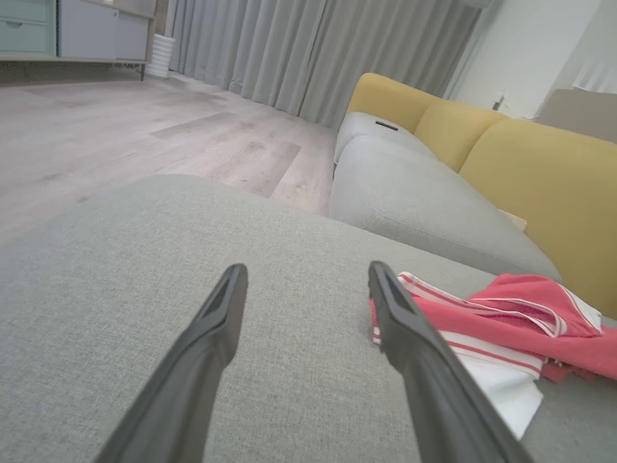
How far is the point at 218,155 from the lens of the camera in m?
1.692

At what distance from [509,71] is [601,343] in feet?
8.243

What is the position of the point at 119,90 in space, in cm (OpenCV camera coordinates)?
(-132.7, -98.6, 218.9)

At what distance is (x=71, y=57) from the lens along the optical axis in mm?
1882

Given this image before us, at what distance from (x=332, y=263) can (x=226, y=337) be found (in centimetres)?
29.0

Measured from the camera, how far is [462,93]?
2934 millimetres

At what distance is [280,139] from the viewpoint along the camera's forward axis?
245.0 cm

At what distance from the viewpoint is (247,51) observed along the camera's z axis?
3518 millimetres

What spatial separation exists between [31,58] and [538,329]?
2418mm

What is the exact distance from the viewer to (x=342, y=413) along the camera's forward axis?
21.3 cm

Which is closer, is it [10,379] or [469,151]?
[10,379]

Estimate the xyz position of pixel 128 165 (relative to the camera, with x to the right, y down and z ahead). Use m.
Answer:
(-0.733, -0.268, 1.269)

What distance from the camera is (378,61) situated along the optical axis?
136.32 inches

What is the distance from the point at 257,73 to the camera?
141.61 inches

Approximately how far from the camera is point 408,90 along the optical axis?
2765 millimetres

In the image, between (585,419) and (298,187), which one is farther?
(298,187)

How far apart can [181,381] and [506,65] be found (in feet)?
9.580

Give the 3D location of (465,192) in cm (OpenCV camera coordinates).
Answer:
(55.1, -13.7, 111.1)

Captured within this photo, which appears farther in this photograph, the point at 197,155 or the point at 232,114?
the point at 232,114

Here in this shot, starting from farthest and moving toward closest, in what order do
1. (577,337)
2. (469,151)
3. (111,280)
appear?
(469,151) > (577,337) > (111,280)

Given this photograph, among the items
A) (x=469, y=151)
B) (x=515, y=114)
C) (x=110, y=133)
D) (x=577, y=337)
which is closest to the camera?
(x=577, y=337)

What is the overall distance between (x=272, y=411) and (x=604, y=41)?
7.507 ft

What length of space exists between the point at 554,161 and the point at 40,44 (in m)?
2.486
